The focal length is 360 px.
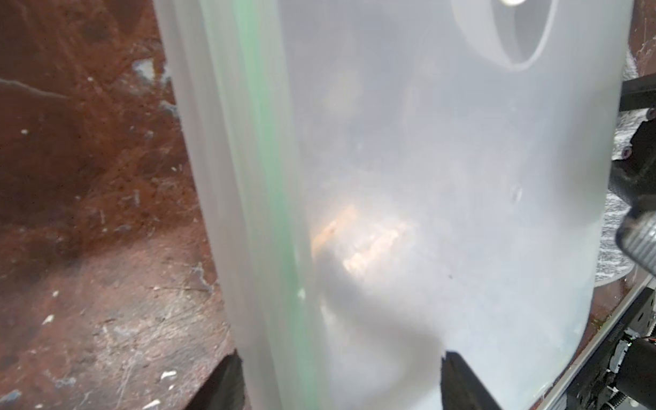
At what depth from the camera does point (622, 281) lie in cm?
40.0

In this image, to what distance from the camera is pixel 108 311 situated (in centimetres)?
12.5

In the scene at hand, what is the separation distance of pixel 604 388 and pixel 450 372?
0.471 m

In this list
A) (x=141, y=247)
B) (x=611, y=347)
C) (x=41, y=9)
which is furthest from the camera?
(x=611, y=347)

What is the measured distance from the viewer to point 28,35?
9.4cm

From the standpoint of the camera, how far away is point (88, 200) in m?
0.112

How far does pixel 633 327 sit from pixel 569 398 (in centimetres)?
14.4

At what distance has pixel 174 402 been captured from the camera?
14.7 centimetres

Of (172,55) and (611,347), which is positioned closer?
(172,55)

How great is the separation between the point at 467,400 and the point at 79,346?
11.8 centimetres

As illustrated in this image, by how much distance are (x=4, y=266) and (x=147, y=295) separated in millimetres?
39

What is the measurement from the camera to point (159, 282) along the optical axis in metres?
0.131

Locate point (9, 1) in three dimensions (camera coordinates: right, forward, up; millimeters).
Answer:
(-81, 90, 49)

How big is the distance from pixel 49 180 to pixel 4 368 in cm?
5.4

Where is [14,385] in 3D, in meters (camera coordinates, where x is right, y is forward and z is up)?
(-0.094, 0.117, -0.050)

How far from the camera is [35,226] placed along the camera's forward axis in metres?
0.108

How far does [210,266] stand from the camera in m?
0.139

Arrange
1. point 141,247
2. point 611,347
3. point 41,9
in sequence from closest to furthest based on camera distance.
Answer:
point 41,9
point 141,247
point 611,347

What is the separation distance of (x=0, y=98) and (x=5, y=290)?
51mm

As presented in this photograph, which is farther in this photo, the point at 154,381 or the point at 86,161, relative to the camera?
the point at 154,381

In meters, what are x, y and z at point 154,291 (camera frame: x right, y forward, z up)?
(-0.060, 0.131, -0.027)

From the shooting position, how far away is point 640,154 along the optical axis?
6.38 inches

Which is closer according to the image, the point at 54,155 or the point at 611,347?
the point at 54,155
